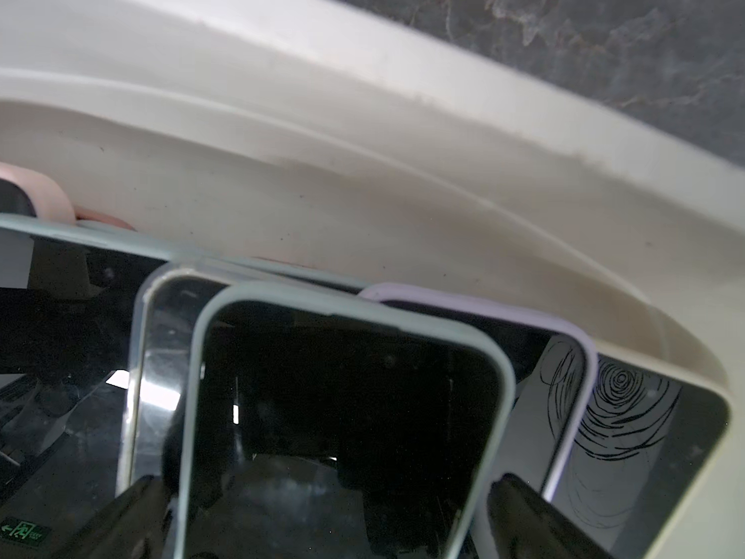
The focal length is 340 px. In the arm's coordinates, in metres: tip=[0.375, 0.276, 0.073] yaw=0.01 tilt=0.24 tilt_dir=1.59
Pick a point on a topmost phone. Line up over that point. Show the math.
Topmost phone: pixel (341, 442)
Spot straight below the gripper: (331, 491)
Error right in the picture ≈ 0.003 m
Error up in the picture ≈ 0.015 m
Picture right, in the arm's axes = (cos(yaw), sin(yaw)) = (cos(0.01), sin(0.01)) = (1.000, 0.010)
Picture up, in the arm's axes = (-sin(yaw), cos(yaw)) = (-0.010, 1.000)
Move = error right · picture right + error up · picture up = 0.003 · (1.000, 0.010) + 0.015 · (-0.010, 1.000) = (0.003, 0.015) m
New position = tip + move = (0.375, 0.276) + (0.003, 0.015) = (0.378, 0.291) m
Distance to move = √(0.003² + 0.015²) = 0.015 m
Lined up before the move (within 0.02 m)? 0.015 < 0.02, so yes
